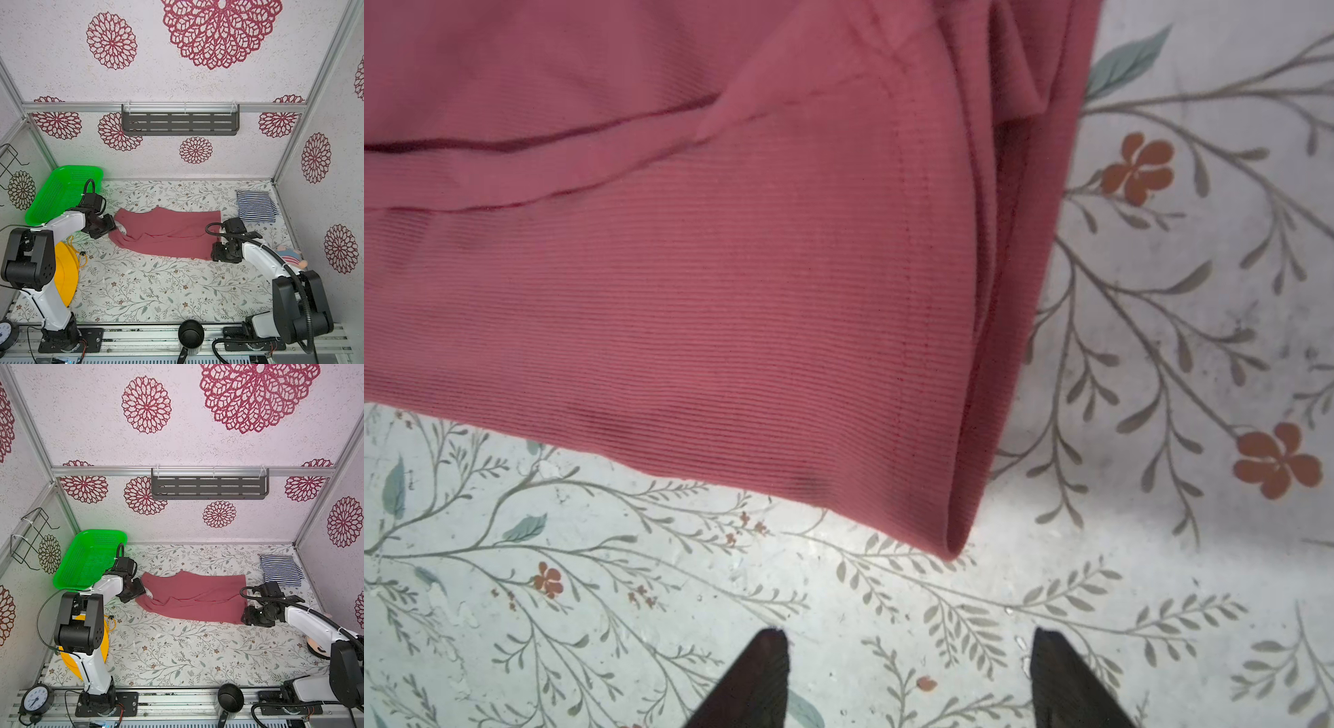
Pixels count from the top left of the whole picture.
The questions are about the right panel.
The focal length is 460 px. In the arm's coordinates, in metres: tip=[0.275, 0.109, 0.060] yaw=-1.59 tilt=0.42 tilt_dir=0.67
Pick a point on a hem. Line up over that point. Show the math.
Hem: pixel (933, 354)
Spot straight below the gripper: (941, 565)
Error right in the image ≈ -0.002 m
Error up in the image ≈ 0.056 m
Image right, in the arm's axes = (cos(yaw), sin(yaw)) = (cos(-1.59), sin(-1.59)) = (-0.019, -1.000)
Image up, in the arm's axes = (-sin(yaw), cos(yaw)) = (1.000, -0.019)
Move = error right × image right + error up × image up = -0.002 × (-0.019, -1.000) + 0.056 × (1.000, -0.019) = (0.056, 0.001) m
New position = tip + move = (0.275, 0.109) + (0.056, 0.001) = (0.331, 0.110) m
Length of the move = √(0.056² + 0.001²) = 0.056 m
Lined up to begin with (within 0.02 m)? 0.056 ≥ 0.02, so no
